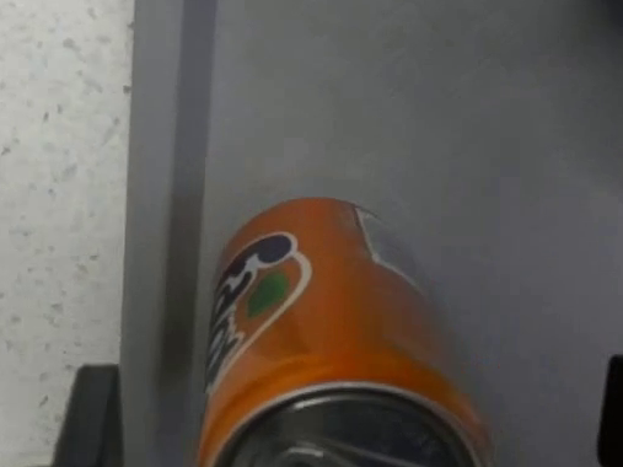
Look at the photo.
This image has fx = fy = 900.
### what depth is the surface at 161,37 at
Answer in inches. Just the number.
8.9

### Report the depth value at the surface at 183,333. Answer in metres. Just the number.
0.265

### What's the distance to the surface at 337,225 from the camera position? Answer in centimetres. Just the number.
23.1

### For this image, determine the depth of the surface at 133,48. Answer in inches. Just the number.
9.1

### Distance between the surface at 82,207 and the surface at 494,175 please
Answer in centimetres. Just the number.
11.5

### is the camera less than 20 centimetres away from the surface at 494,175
No.

